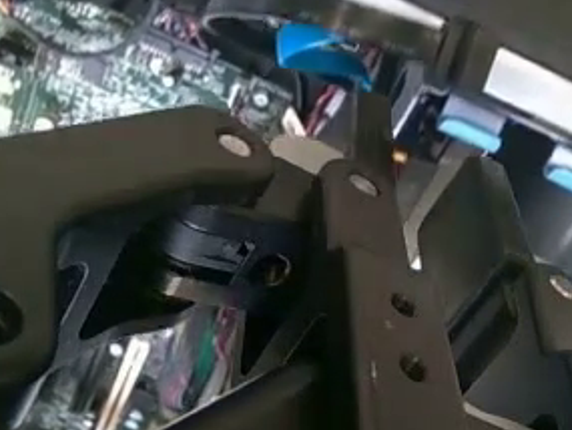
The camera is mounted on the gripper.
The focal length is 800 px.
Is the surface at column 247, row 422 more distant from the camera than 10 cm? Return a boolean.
False
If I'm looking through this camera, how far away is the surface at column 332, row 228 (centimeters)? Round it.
I'd say 10 cm.
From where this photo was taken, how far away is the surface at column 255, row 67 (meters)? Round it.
Roughly 0.35 m from the viewpoint.
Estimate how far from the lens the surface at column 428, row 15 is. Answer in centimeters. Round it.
It's roughly 17 cm from the lens.
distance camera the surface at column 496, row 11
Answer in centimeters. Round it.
I'd estimate 17 cm.
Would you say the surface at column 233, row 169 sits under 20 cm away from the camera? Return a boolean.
True
